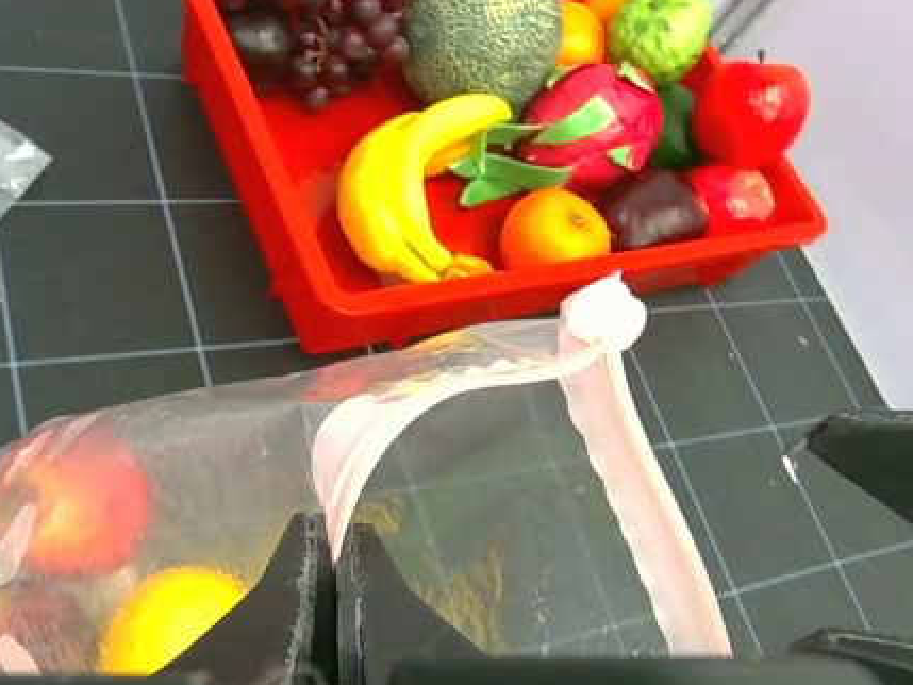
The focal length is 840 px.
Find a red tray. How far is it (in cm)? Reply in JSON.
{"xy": [311, 279], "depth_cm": 44.3}
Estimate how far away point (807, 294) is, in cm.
71.4
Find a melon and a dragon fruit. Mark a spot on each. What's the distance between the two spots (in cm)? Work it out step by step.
Melon: pixel (486, 18), depth ≈ 54.7 cm
Dragon fruit: pixel (590, 130), depth ≈ 57.2 cm
Difference across the image ≈ 10.0 cm
Depth difference = 57.2 - 54.7 = 2.5 cm
Straight-line distance = √(difference across the image² + depth difference²) = √(10.0² + 2.5²) = 10.3 cm
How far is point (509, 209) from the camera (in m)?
0.616
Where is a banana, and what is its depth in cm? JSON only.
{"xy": [382, 198], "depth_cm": 50.4}
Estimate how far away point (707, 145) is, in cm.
62.6
